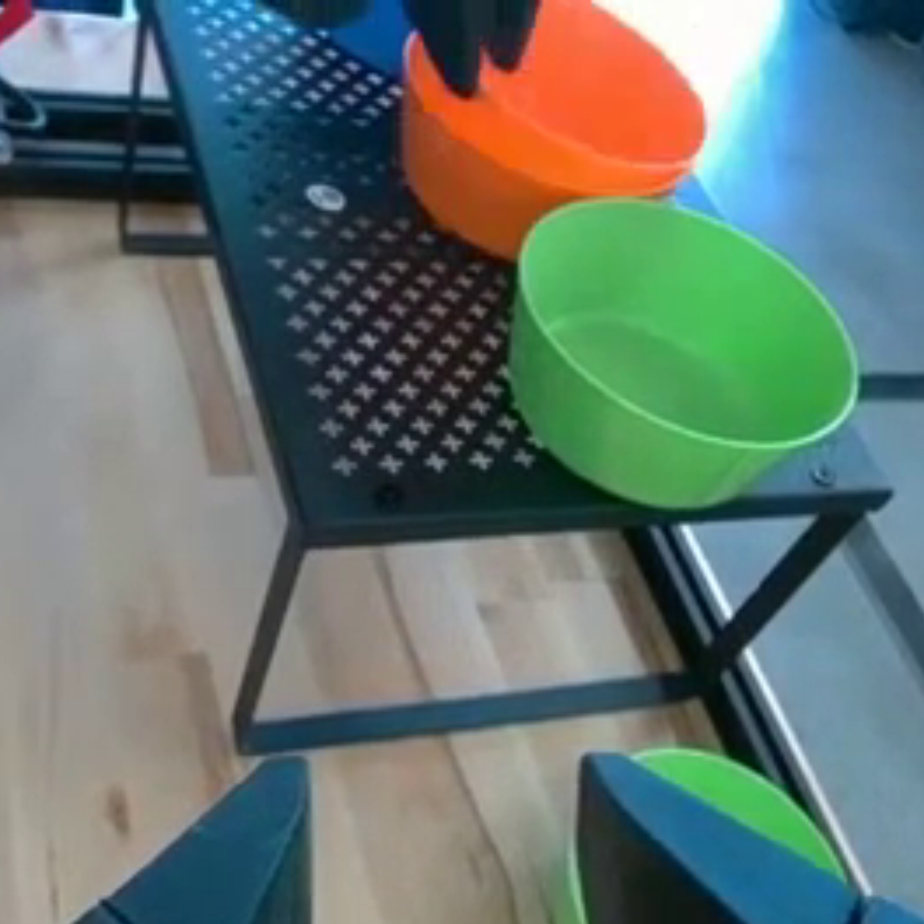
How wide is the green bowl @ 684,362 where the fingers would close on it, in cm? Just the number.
11.6
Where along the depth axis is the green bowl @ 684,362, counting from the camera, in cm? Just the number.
42.5
